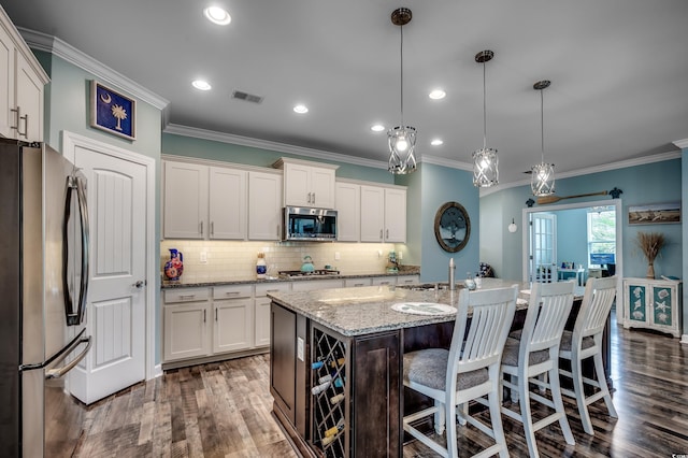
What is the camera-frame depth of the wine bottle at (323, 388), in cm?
177.4
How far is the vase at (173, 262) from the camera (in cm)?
368.8
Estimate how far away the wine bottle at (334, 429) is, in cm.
172.3
